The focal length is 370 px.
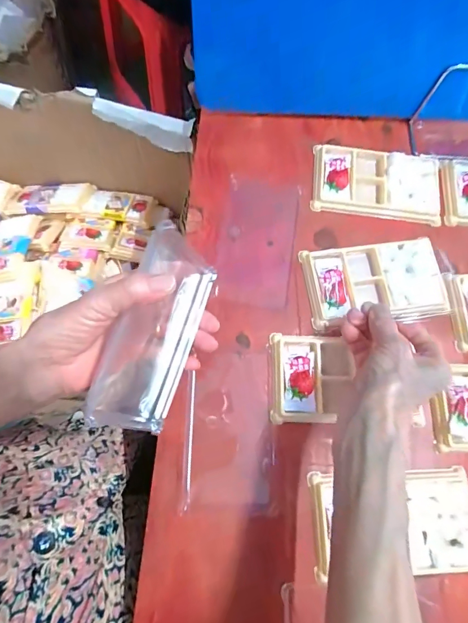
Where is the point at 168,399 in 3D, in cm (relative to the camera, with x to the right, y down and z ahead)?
(-5.2, 6.9, 29.2)

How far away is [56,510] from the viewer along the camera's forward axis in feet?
1.01

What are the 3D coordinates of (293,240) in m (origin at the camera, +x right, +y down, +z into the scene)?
(0.061, -0.073, 0.383)

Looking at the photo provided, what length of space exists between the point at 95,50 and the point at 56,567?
1257 mm

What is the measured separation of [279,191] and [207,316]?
0.18 m

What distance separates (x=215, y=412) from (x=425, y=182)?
333 millimetres

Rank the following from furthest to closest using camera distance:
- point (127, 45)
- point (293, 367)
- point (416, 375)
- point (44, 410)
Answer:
point (127, 45)
point (44, 410)
point (293, 367)
point (416, 375)

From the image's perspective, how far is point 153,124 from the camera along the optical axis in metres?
0.49

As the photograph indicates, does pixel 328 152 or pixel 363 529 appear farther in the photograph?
pixel 328 152

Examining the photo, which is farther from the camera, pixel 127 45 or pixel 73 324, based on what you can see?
pixel 127 45

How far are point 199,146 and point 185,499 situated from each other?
353 mm

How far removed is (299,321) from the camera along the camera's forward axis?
35.9cm

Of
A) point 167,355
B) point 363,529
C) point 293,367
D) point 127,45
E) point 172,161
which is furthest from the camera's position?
point 127,45

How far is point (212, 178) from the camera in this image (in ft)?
1.31

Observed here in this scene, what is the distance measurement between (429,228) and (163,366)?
31.1cm

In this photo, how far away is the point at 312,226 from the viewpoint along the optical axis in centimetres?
38.7

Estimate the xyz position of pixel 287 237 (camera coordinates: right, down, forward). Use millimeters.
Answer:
(56, -77, 384)

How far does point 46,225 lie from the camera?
0.64 meters

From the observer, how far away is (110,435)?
414 millimetres

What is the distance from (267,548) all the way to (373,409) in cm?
15.5

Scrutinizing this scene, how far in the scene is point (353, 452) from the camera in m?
0.24

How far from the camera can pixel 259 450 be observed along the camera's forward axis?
0.32 metres
